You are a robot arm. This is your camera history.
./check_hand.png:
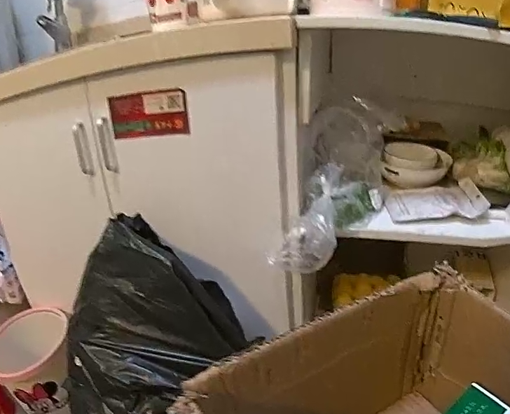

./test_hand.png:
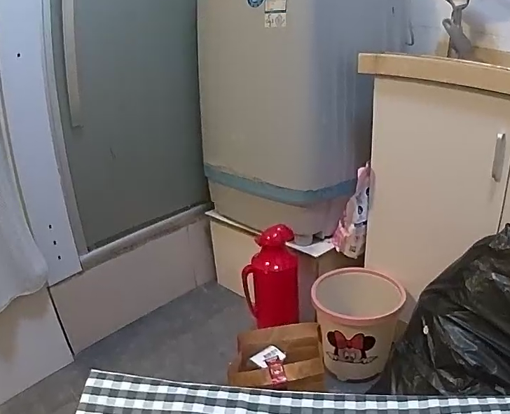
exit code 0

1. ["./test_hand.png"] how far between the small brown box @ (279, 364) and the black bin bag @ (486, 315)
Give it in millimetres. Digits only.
426
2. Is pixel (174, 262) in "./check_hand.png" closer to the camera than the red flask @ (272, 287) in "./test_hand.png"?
Yep.
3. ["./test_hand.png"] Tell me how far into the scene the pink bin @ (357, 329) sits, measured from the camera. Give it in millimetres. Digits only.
953
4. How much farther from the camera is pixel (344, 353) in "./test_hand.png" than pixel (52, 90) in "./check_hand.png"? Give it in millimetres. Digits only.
274
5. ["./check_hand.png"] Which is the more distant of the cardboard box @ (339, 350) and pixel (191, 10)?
pixel (191, 10)
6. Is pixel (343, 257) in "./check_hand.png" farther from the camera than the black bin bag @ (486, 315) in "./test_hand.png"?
Yep.
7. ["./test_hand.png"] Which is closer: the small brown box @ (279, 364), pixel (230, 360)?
small brown box @ (279, 364)
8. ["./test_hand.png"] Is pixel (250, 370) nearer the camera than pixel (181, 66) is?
Yep.
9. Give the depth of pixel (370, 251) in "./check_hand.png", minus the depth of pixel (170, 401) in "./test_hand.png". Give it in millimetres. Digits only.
724
